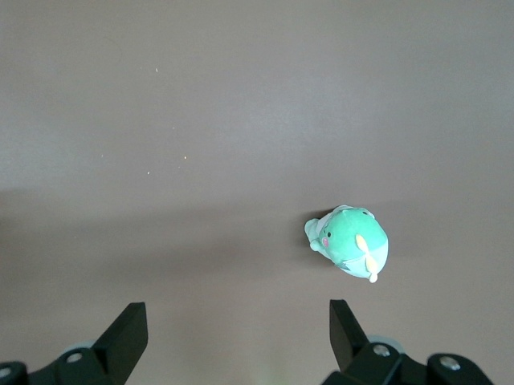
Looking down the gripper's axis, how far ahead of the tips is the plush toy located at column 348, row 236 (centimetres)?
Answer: 30.2 cm
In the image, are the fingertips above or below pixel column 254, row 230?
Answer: below
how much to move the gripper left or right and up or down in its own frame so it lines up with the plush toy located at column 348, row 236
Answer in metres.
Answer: right: 0.150 m; down: 0.040 m
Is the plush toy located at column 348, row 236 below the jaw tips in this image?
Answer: no
